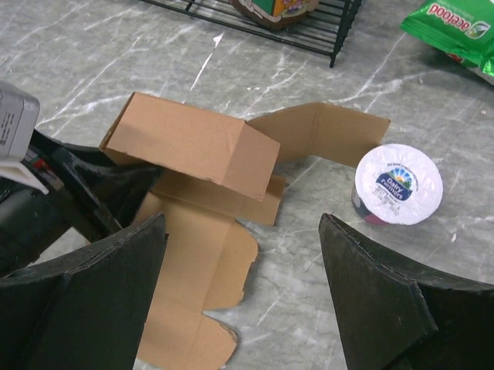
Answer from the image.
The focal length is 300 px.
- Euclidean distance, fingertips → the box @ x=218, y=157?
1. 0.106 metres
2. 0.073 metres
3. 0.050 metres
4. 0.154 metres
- 1.
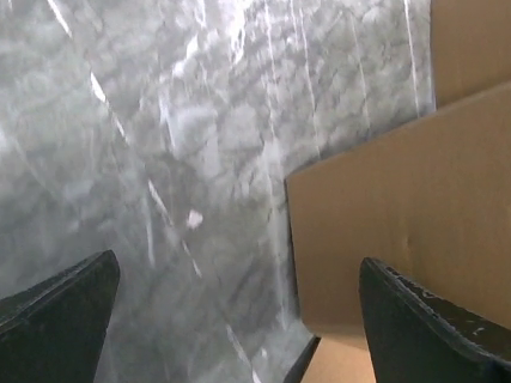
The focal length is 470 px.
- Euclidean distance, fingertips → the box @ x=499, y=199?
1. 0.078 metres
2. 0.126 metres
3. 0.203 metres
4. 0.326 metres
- 1.
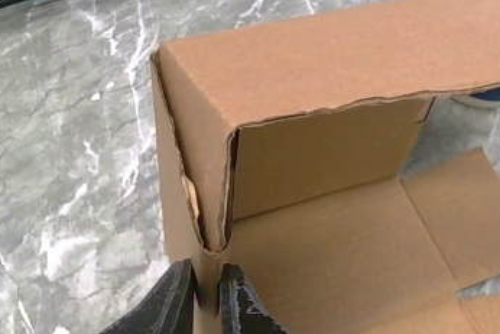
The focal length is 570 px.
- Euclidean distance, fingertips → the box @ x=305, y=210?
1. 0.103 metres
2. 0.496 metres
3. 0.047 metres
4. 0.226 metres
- 1.
